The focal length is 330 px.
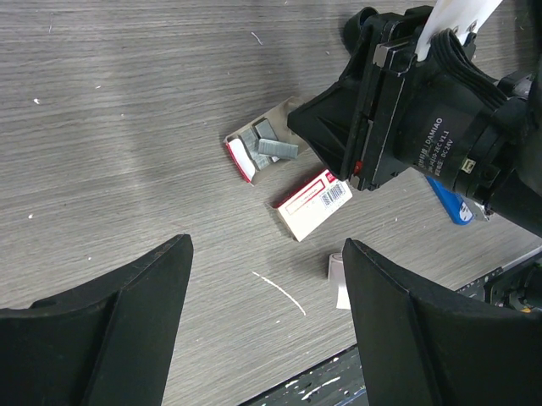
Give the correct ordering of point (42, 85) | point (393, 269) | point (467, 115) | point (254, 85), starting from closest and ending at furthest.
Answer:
point (393, 269), point (467, 115), point (42, 85), point (254, 85)

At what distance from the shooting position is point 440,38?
153mm

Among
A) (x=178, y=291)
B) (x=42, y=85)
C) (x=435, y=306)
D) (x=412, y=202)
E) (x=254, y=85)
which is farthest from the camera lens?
(x=412, y=202)

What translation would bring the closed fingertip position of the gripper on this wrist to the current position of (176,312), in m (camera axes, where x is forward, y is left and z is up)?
(-0.023, 0.034, -0.024)

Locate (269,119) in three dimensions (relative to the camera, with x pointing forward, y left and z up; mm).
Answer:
(274, 1, 70)

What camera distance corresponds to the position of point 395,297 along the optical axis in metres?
0.087

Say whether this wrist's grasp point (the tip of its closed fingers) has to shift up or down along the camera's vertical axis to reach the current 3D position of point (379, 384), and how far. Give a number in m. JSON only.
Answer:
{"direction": "down", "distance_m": 0.037}

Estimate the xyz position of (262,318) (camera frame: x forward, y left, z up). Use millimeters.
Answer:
(306, 8, -105)

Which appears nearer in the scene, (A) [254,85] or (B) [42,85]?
(B) [42,85]

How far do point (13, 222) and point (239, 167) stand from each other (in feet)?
0.501

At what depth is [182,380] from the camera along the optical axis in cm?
28.0

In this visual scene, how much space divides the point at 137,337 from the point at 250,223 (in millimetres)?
197

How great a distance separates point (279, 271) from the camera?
12.05 inches

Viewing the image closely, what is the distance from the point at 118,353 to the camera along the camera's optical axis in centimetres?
7.9

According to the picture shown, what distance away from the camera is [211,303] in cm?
28.0

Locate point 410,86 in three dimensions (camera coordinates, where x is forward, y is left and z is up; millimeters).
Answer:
(163, -69, 58)

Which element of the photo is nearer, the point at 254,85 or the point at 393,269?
the point at 393,269

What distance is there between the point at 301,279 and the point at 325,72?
7.56 inches

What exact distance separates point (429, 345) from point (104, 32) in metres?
0.247

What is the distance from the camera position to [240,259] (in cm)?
28.6

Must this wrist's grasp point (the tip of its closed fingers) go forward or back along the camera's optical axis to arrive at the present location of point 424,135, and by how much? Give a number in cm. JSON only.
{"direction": "forward", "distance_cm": 2.0}

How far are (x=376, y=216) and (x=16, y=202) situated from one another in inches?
12.10

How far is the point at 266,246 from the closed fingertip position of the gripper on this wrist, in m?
0.148

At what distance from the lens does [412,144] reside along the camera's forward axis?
17.7 cm

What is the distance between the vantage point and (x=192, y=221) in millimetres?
262

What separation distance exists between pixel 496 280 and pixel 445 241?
5.31 inches

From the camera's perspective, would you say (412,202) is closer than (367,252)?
No
